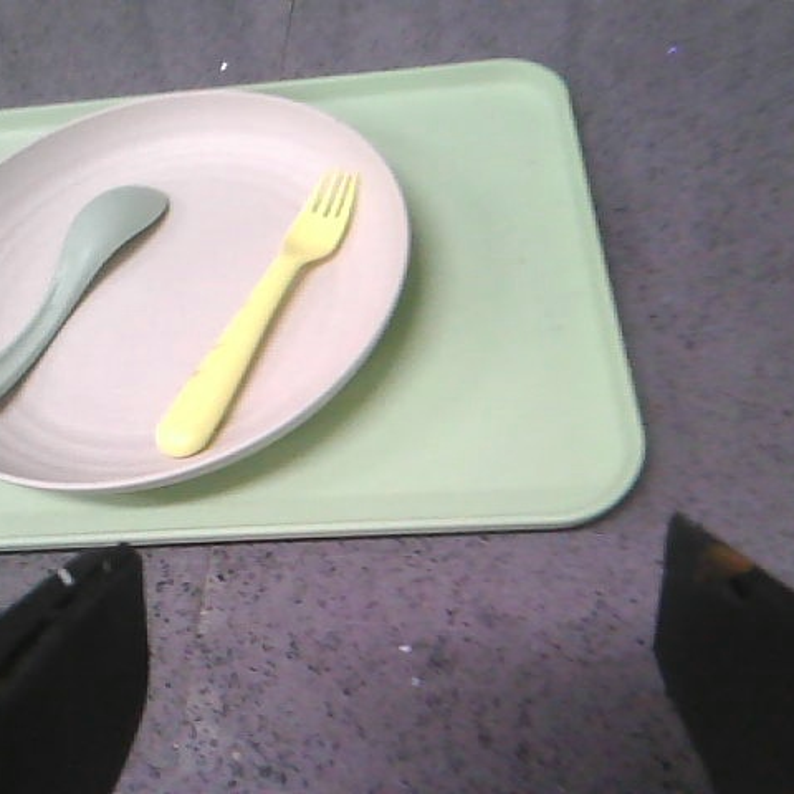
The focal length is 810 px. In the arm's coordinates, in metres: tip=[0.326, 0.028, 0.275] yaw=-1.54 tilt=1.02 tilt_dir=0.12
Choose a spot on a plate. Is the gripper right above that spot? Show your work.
Plate: pixel (237, 157)
Spot straight below the gripper: below the picture
Offset right in the picture: about -0.098 m
Offset up in the picture: about 0.299 m
Picture right, in the arm's axes = (cos(yaw), sin(yaw)) = (cos(-1.54), sin(-1.54)) = (0.031, -1.000)
Picture up, in the arm's axes = (-sin(yaw), cos(yaw)) = (1.000, 0.031)
Move = offset right * picture right + offset up * picture up = -0.098 * (0.031, -1.000) + 0.299 * (1.000, 0.031) = (0.296, 0.107) m
New position = tip + move = (0.326, 0.028) + (0.296, 0.107) = (0.622, 0.135) m
Distance to move = sqrt(0.296^2 + 0.107^2) = 0.315 m
Lined up (within 0.02 m)? 0.315 >= 0.02, so no
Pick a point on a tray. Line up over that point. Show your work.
Tray: pixel (490, 412)
Spot straight below the gripper: below the picture
Offset right in the picture: about 0.015 m
Offset up in the picture: about 0.136 m
Picture right, in the arm's axes = (cos(yaw), sin(yaw)) = (cos(-1.54), sin(-1.54)) = (0.031, -1.000)
Picture up, in the arm's axes = (-sin(yaw), cos(yaw)) = (1.000, 0.031)
Move = offset right * picture right + offset up * picture up = 0.015 * (0.031, -1.000) + 0.136 * (1.000, 0.031) = (0.136, -0.011) m
New position = tip + move = (0.326, 0.028) + (0.136, -0.011) = (0.462, 0.017) m
Distance to move = sqrt(0.136^2 + (-0.011)^2) = 0.136 m
Lined up already (within 0.02 m)? 0.136 >= 0.02, so no
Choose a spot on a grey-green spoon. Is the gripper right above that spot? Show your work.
Grey-green spoon: pixel (118, 214)
Spot straight below the gripper: below the picture
Offset right in the picture: about -0.147 m
Offset up in the picture: about 0.253 m
Picture right, in the arm's axes = (cos(yaw), sin(yaw)) = (cos(-1.54), sin(-1.54)) = (0.031, -1.000)
Picture up, in the arm's axes = (-sin(yaw), cos(yaw)) = (1.000, 0.031)
Move = offset right * picture right + offset up * picture up = -0.147 * (0.031, -1.000) + 0.253 * (1.000, 0.031) = (0.248, 0.155) m
New position = tip + move = (0.326, 0.028) + (0.248, 0.155) = (0.574, 0.183) m
Distance to move = sqrt(0.248^2 + 0.155^2) = 0.292 m
Lined up (within 0.02 m)? 0.292 >= 0.02, so no
